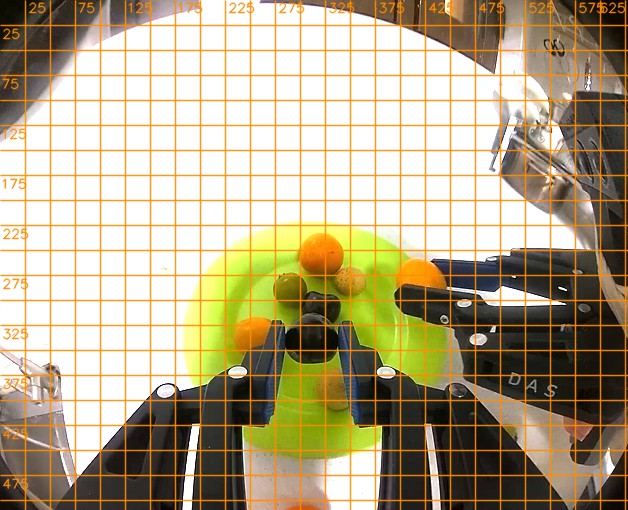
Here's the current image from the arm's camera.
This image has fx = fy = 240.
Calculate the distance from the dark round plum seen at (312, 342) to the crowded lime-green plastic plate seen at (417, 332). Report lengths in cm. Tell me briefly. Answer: My estimate is 11.1 centimeters.
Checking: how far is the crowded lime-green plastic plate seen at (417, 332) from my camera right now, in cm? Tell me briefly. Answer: The camera is 17.8 centimeters from the crowded lime-green plastic plate seen at (417, 332).
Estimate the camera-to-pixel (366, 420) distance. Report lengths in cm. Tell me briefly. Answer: Estimated at 6.3 centimeters.
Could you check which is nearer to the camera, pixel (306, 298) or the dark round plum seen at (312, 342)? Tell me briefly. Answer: Looks like the dark round plum seen at (312, 342).
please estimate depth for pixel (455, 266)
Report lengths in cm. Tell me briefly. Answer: Looks like 13.0 centimeters.
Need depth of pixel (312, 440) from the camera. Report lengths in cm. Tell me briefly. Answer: Roughly 12.5 centimeters.
